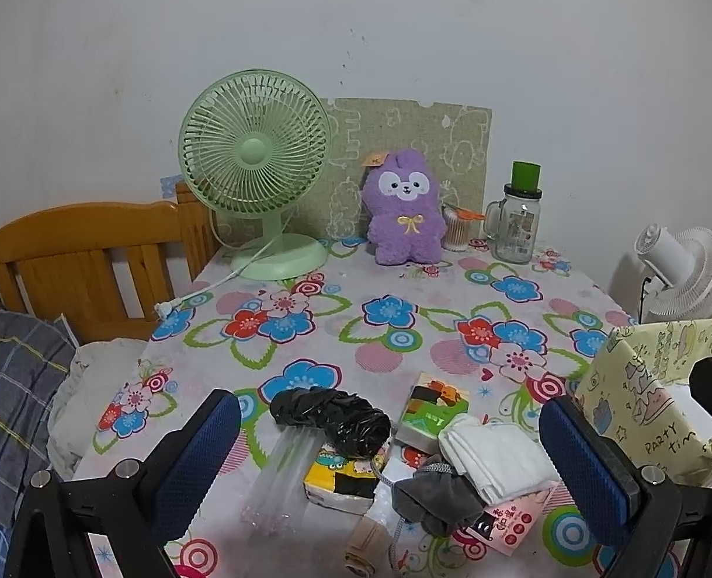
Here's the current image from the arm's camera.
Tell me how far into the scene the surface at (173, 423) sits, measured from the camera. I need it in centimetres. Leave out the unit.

30.1

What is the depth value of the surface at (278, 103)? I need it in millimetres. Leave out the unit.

422

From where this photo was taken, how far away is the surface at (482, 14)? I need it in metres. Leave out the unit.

0.523

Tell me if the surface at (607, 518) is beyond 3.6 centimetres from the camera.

yes

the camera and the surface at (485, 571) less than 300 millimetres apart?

yes

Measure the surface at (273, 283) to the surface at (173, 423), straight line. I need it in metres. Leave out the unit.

0.296

